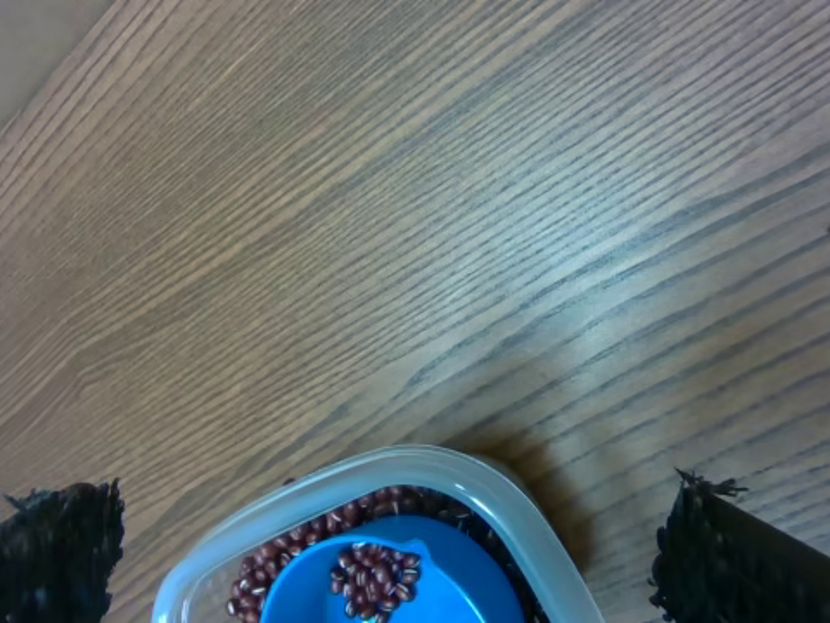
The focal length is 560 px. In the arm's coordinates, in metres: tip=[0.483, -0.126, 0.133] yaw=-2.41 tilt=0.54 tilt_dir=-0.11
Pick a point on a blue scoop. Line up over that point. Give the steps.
Blue scoop: at (462, 589)
Spot straight below the gripper: (529, 387)
Gap right in the picture ≈ -0.009 m
Gap up in the picture ≈ -0.052 m
Picture right, in the arm's axes = (cos(yaw), sin(yaw)) = (cos(-2.41), sin(-2.41)) = (-0.744, -0.668)
Picture up, in the arm's axes = (-sin(yaw), cos(yaw)) = (0.668, -0.744)
Move = gap right × picture right + gap up × picture up = -0.009 × (-0.744, -0.668) + (-0.052) × (0.668, -0.744) = (-0.028, 0.045) m
New position = tip + move = (0.483, -0.126) + (-0.028, 0.045) = (0.455, -0.081) m
Distance to move = √((-0.028)² + 0.045²) = 0.053 m
Already lined up (within 0.02 m)? 0.053 ≥ 0.02, so no
